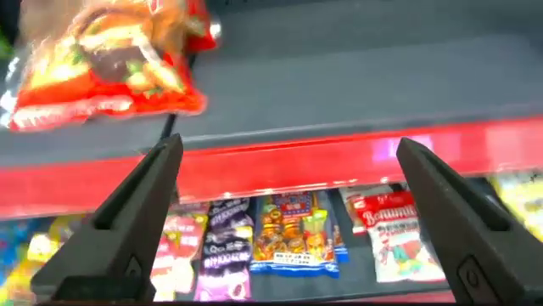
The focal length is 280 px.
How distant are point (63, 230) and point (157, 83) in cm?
49.4

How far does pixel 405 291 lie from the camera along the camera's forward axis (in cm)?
41.9

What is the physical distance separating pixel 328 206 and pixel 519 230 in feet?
1.423

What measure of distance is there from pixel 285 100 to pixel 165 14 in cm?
12.5

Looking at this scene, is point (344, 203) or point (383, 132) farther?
point (344, 203)

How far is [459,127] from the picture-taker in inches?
7.05

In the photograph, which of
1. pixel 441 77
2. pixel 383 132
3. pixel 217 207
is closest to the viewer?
pixel 383 132

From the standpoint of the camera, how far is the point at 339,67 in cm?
24.1

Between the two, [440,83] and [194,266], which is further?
[194,266]

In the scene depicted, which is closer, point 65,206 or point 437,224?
point 437,224

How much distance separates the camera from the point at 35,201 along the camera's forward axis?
0.652 ft

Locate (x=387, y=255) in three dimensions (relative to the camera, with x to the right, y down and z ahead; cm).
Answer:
(18.5, 15.4, 44.4)

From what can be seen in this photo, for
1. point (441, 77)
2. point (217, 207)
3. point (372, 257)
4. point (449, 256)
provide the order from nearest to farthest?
point (449, 256) → point (441, 77) → point (372, 257) → point (217, 207)

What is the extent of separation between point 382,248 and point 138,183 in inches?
17.41

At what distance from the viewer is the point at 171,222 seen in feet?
1.696

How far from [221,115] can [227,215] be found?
35.0 cm

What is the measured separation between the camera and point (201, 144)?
18.9 centimetres

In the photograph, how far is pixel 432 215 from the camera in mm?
98

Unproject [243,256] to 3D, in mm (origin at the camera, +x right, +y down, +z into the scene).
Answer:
(-45, 163, 466)

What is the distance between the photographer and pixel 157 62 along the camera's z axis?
210 mm

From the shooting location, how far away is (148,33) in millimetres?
212

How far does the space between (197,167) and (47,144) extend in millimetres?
115

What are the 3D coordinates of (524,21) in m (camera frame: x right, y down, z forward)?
(0.245, -0.132, 0.271)
